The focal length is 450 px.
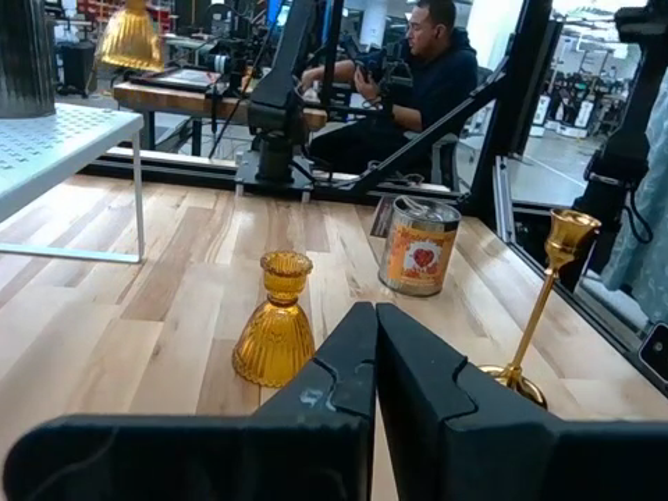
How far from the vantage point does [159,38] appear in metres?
0.466

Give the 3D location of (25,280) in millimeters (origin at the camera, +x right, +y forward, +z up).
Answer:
(-292, 424, -28)

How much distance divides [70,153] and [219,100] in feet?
4.910

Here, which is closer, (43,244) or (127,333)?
(127,333)

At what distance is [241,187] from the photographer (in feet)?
2.419

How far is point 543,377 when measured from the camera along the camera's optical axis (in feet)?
1.342

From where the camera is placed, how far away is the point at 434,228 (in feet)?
1.579

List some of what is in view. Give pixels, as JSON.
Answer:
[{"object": "seated person", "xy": [422, 70]}]

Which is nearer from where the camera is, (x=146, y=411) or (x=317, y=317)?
(x=146, y=411)

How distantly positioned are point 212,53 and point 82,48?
3.129 m

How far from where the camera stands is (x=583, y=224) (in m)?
0.298

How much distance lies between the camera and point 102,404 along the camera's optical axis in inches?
12.05

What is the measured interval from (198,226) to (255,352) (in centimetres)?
29.9

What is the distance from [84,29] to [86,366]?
491.5 centimetres

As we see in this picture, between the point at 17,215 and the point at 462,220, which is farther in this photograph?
the point at 462,220

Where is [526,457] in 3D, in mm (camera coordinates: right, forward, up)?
(16, 38, -18)

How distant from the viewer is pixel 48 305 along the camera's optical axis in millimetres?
396

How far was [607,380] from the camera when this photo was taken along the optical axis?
1.373ft
